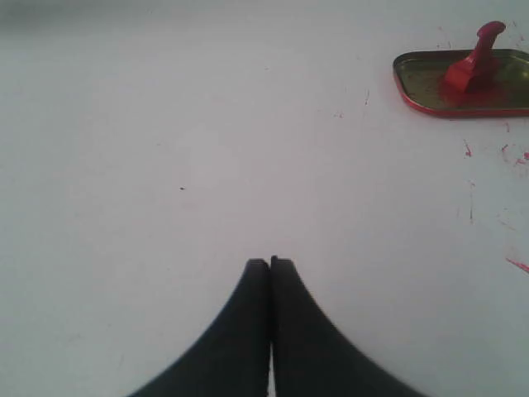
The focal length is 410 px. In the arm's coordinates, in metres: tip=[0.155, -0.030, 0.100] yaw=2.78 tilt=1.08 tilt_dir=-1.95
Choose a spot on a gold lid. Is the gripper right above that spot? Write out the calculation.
Gold lid: pixel (421, 80)
Where the gripper would land: (261, 385)
Error right in the picture ≈ 0.136 m
Error up in the picture ≈ 0.242 m
Picture right, in the arm's axes = (cos(yaw), sin(yaw)) = (cos(2.78), sin(2.78)) = (-0.935, 0.354)
Picture up, in the arm's axes = (-sin(yaw), cos(yaw)) = (-0.354, -0.935)
Move = error right · picture right + error up · picture up = 0.136 · (-0.935, 0.354) + 0.242 · (-0.354, -0.935) = (-0.213, -0.178) m
New position = tip + move = (0.155, -0.030) + (-0.213, -0.178) = (-0.058, -0.208) m
Length of the move = √((-0.213)² + (-0.178)²) = 0.278 m
Lined up (within 0.02 m)? 0.278 ≥ 0.02, so no
